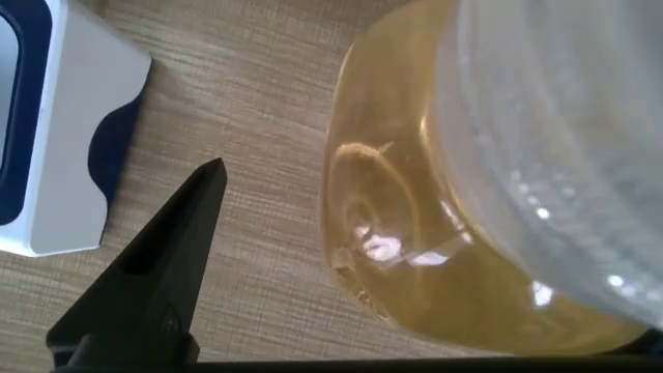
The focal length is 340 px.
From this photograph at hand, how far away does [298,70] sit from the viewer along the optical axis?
18.7 centimetres

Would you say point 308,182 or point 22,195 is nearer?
point 22,195

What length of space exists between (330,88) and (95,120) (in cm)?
11.3

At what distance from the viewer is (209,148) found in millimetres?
184

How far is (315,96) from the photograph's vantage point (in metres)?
0.187

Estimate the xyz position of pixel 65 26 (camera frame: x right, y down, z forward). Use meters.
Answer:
(-0.089, -0.054, 0.114)

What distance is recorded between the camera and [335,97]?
0.615 ft

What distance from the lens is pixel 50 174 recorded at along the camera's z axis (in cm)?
12.4

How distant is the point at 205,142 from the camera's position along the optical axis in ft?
0.605

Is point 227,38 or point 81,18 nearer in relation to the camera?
point 81,18

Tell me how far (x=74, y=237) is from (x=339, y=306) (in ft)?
0.428

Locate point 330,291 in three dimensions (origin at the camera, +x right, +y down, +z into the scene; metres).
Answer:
(0.001, 0.058, 0.185)

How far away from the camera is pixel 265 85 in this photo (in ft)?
0.611

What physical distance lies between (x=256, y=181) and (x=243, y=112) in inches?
1.52

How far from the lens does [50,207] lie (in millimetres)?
128

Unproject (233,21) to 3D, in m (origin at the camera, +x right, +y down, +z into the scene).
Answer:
(-0.053, -0.091, 0.187)

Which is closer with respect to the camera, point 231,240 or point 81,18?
point 81,18

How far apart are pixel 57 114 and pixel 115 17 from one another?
0.092 meters

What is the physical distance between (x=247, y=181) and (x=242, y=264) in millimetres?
45

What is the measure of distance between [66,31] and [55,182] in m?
0.055

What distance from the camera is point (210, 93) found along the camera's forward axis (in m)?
0.185
